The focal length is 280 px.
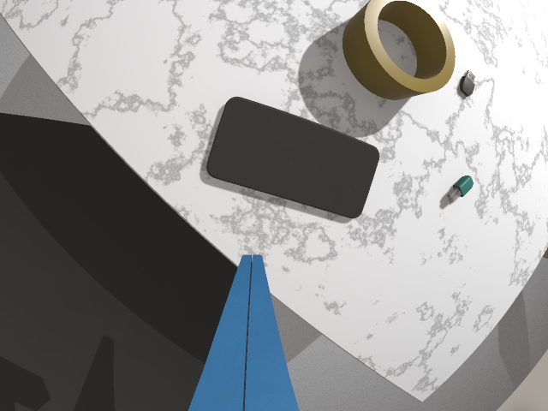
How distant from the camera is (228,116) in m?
0.22

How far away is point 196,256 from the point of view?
2.973 feet

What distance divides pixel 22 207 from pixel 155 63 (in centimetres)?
39.7

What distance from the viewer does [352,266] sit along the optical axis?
0.892 ft

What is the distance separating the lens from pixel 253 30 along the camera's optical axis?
21.5 centimetres

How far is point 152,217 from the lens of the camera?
2.813 feet

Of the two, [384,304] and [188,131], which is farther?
[384,304]

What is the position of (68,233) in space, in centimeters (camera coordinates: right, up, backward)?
(-39.6, -5.3, -43.5)

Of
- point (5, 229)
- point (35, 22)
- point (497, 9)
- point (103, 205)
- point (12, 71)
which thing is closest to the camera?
point (35, 22)

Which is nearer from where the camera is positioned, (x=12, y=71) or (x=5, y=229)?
(x=5, y=229)

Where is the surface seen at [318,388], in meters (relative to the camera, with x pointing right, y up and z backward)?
(0.269, -1.116, -1.445)

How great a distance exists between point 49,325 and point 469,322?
1.966 ft

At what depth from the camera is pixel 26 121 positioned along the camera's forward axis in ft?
1.74

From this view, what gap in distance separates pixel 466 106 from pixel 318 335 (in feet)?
4.45

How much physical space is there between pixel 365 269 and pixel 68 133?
947 millimetres

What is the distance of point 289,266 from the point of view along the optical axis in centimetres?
26.1

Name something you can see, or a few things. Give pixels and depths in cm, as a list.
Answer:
- plug (460, 188): 26.3 cm
- USB stick (467, 84): 24.8 cm
- phone (292, 157): 23.4 cm

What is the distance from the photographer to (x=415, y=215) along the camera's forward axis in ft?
0.90
